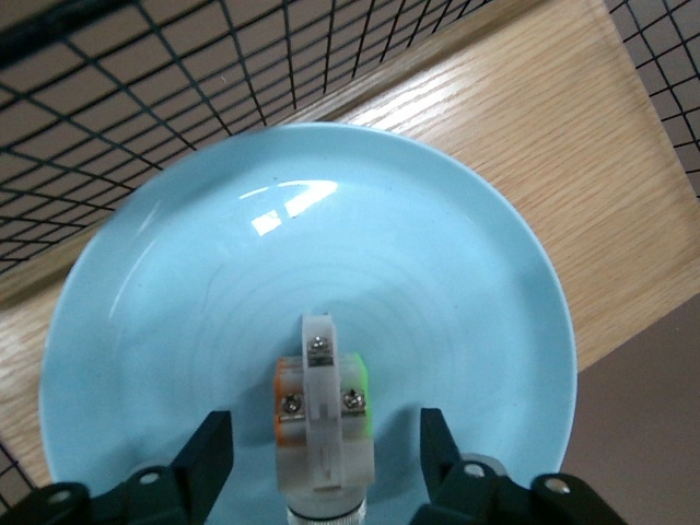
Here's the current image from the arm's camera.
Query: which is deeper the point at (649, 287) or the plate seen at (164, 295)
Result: The point at (649, 287)
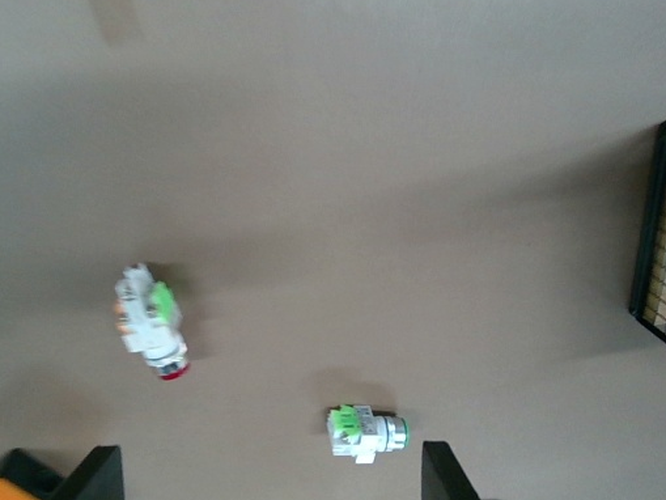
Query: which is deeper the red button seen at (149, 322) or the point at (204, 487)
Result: The point at (204, 487)
